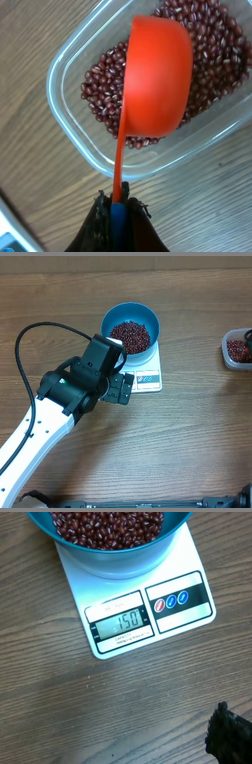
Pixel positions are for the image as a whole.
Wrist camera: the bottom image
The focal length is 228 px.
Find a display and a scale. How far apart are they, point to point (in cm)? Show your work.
Display: pixel (122, 621), depth ≈ 26.1 cm
Scale: pixel (187, 564), depth ≈ 26.0 cm
Gap in the image plane ≈ 9.9 cm
Depth gap = 26.1 − 26.0 = 0.1 cm
Total distance = √(gap in the image plane² + depth gap²) = √(9.9² + 0.1²) = 9.9 cm
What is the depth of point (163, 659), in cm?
27.6
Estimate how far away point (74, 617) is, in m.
0.28
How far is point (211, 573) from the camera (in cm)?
28.2
